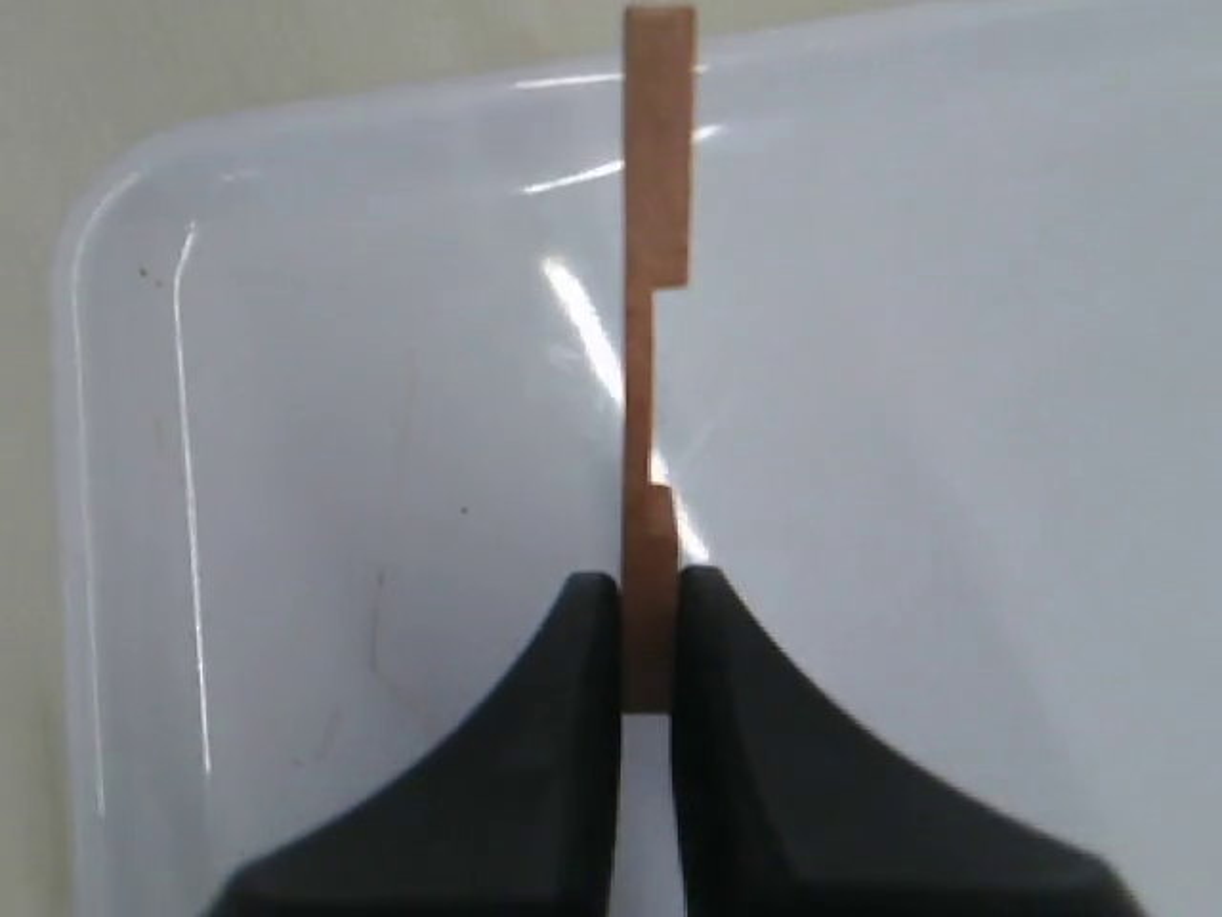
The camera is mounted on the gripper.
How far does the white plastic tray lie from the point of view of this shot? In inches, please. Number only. 7
